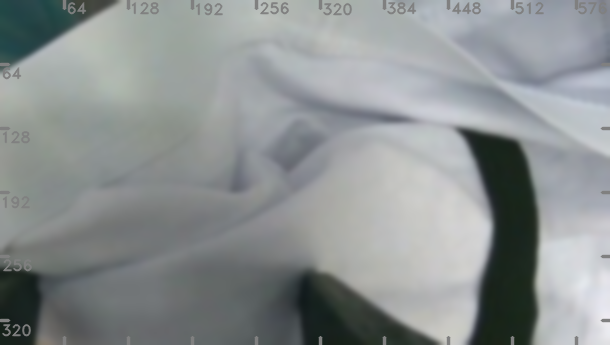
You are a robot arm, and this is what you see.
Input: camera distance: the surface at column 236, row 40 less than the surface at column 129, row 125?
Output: No
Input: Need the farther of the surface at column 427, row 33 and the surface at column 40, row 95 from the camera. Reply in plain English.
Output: Farther: the surface at column 427, row 33
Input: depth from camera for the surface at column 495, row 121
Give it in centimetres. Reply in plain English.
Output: 18.6 cm.
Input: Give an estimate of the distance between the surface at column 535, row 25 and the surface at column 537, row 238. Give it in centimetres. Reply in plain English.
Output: Straight line: 5.9 cm.
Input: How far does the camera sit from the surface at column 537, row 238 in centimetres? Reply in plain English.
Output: The camera is 20.2 cm from the surface at column 537, row 238.
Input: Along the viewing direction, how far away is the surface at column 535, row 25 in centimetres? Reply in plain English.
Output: I'd say 19.1 cm.
